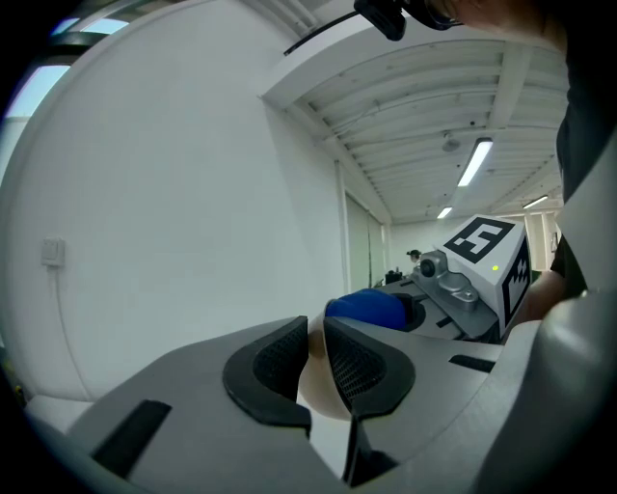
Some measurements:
Q: How far away from the viewer does the spot at pixel (308, 141) sit?
A: 1181 millimeters
Q: distance from the spot at pixel (320, 256) to the spot at pixel (394, 218)?
A: 4611 millimeters
Q: Less than 1200 millimeters between the lens and the spot at pixel (364, 267)? Write 1 for yes and 0 for no.
A: 0
Q: Out of the spot at pixel (281, 253) and the spot at pixel (394, 218), which is closer in?
A: the spot at pixel (281, 253)
Q: What depth would a depth sensor at the camera report for the spot at pixel (320, 256)?
A: 1192 millimeters
Q: Estimate the distance from the camera to the spot at pixel (319, 138).
A: 1233 millimeters
